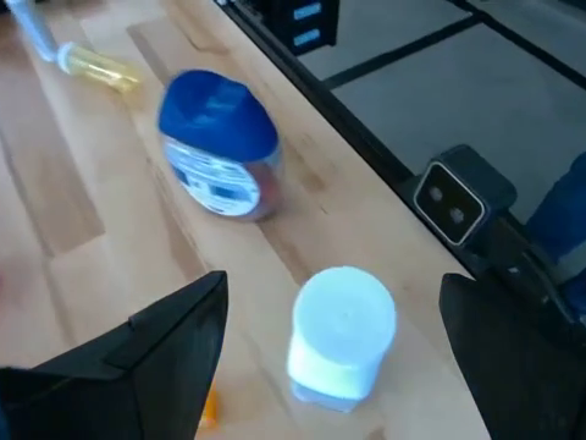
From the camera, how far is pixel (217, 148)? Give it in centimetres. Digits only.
20.9
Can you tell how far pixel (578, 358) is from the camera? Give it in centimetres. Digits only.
6.0
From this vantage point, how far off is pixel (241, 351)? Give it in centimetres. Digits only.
22.9
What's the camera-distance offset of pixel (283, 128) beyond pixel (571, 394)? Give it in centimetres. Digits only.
26.0
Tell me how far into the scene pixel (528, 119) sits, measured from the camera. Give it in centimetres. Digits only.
147.5
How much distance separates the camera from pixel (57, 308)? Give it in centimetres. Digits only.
24.4
